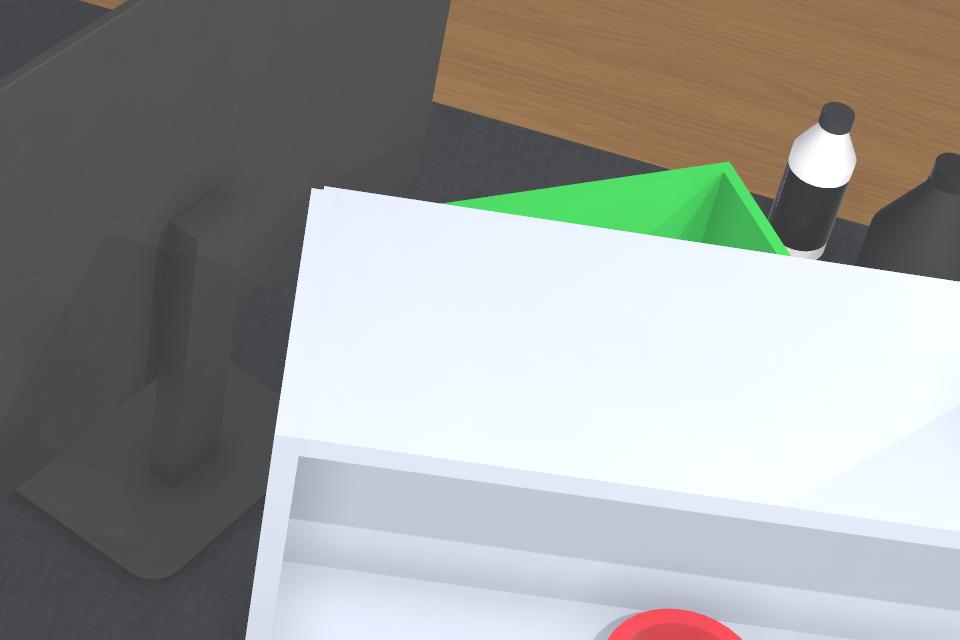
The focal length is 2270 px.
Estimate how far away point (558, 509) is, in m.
1.317
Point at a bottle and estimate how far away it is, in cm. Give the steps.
Position in the image: (814, 183)
Opposite edges: (785, 169), (845, 189)
Apparent size = √((845 - 785)² + (189 - 169)²) = 63 px
Actual size ≈ 5.6 cm
Distance from the camera = focal length · actual size / apparent size = 2270 · 5.6 / 63 = 201.8 cm
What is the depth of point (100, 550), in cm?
172.6
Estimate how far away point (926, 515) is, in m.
1.061
